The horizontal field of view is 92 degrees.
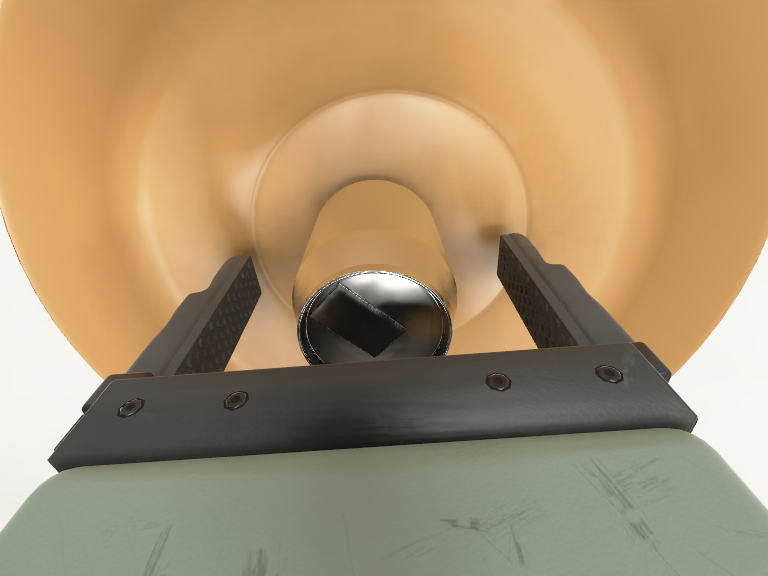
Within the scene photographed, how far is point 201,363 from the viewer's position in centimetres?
11.3

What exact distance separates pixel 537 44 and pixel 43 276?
191mm

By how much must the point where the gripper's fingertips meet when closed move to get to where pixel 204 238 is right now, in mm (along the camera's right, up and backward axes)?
(-76, 12, 0)

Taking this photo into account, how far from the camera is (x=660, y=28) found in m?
0.11

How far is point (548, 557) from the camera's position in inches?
1.77

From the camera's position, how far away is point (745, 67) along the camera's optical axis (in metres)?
0.11

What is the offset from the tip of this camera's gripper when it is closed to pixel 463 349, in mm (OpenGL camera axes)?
(47, -44, -40)

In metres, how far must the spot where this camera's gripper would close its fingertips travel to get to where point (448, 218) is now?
0.04

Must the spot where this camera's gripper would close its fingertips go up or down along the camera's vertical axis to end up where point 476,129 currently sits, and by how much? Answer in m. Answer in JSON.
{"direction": "up", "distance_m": 0.053}

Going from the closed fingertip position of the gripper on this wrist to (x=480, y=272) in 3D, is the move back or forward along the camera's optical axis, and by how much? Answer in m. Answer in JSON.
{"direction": "forward", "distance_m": 0.019}

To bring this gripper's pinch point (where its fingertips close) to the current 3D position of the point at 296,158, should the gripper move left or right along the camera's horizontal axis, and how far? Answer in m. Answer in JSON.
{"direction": "left", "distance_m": 0.033}

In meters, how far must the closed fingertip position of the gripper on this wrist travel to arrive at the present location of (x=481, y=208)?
0.05

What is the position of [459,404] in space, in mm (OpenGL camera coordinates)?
(14, -21, -67)

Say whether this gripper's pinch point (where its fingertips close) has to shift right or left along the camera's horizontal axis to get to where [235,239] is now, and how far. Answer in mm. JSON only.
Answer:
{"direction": "left", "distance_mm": 64}

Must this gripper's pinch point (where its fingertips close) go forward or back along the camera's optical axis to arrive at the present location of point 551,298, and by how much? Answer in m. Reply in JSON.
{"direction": "back", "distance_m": 0.049}

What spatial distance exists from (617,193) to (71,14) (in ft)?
0.63

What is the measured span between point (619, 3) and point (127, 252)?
0.20 m

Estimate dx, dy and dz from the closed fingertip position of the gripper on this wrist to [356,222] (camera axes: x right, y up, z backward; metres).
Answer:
(-0.005, 0.009, 0.055)

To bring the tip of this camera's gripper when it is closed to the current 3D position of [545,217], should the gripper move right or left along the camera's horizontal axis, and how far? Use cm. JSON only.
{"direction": "right", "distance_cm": 7.5}

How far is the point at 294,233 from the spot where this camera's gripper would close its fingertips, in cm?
4.1
